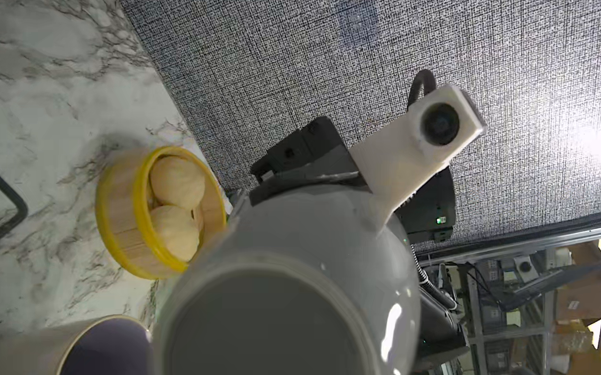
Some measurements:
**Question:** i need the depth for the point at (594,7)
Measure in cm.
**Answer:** 46.4

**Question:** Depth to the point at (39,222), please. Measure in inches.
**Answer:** 13.8

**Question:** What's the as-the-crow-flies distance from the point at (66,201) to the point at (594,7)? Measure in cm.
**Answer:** 77.0

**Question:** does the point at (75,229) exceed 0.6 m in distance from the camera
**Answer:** no

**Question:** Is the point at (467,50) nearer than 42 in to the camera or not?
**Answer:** yes

